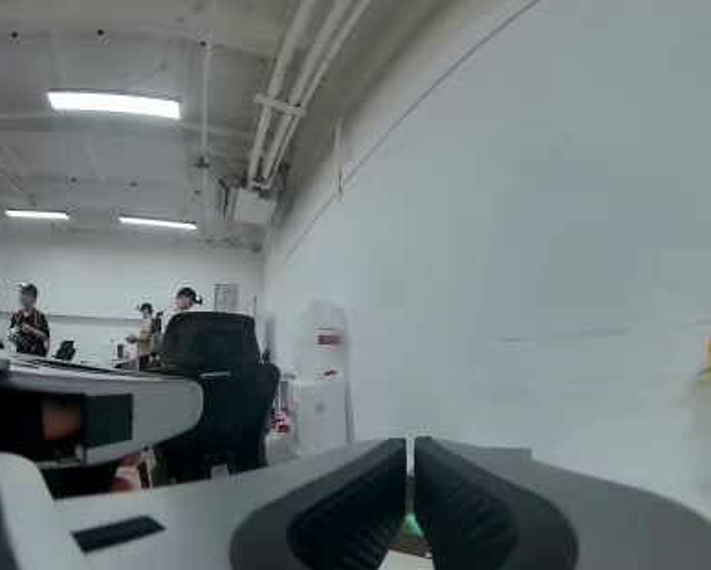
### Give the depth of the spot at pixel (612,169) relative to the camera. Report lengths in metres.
0.42 m

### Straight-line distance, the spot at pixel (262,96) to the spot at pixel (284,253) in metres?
1.96 m

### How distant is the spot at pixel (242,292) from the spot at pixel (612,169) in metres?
5.79 m

